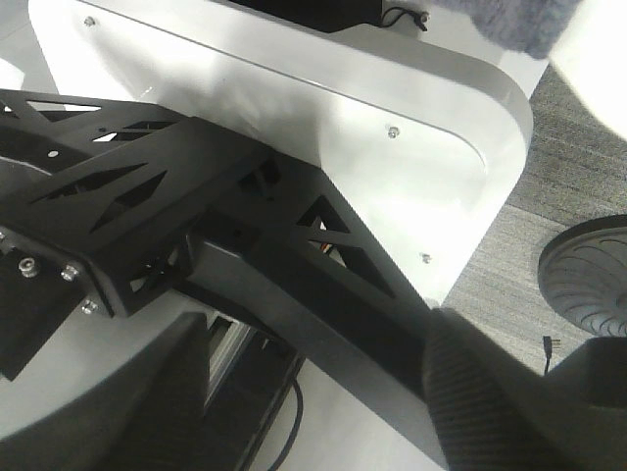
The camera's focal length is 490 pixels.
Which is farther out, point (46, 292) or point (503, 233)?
Checking point (46, 292) against point (503, 233), the farther from the camera turns out to be point (503, 233).
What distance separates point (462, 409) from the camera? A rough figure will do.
The picture puts point (462, 409) at a depth of 10 cm.
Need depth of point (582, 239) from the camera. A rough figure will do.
The z-distance from the camera to point (582, 239) is 104 cm.
